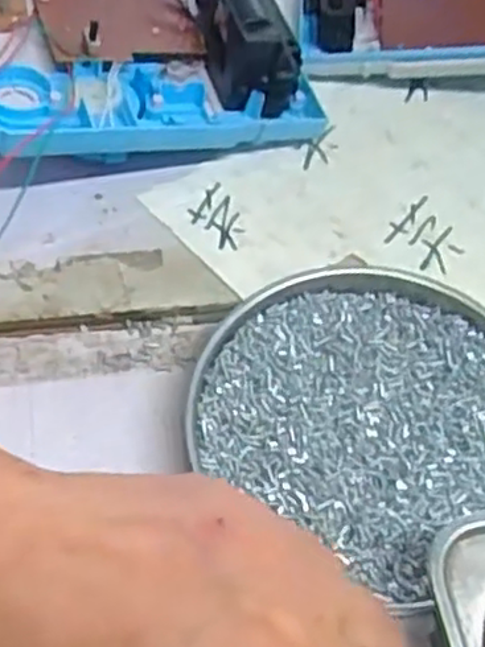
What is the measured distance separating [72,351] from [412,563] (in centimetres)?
15.8

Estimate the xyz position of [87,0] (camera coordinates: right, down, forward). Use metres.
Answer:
(-0.075, -0.155, 0.414)

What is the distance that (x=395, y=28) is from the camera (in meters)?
0.438

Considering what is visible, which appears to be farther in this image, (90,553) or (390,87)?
(390,87)

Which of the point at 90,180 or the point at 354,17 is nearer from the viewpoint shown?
the point at 90,180

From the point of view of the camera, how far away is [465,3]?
438 millimetres

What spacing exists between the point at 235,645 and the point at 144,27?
31.9 centimetres

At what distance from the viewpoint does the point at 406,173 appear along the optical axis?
39.8 centimetres

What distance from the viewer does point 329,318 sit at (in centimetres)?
34.4

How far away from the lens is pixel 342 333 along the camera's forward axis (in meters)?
0.343

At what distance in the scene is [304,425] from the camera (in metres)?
0.321

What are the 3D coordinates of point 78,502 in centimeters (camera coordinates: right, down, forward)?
(-3.9, 4.2, 19.2)

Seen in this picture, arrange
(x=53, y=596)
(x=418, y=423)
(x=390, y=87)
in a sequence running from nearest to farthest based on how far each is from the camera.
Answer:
(x=53, y=596) < (x=418, y=423) < (x=390, y=87)

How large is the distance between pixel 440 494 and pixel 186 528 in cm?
14.6

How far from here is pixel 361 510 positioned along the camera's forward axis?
305mm

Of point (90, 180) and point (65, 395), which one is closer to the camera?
point (65, 395)

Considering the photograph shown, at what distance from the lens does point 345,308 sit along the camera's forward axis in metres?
0.346

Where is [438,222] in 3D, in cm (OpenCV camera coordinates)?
(8.7, -4.4, 38.1)

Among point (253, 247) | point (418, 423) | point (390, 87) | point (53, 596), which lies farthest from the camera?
point (390, 87)

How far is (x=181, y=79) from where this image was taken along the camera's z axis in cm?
40.3

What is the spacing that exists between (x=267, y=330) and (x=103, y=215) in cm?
9.5

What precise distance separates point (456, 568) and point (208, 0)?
0.282m

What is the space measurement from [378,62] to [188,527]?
0.292 metres
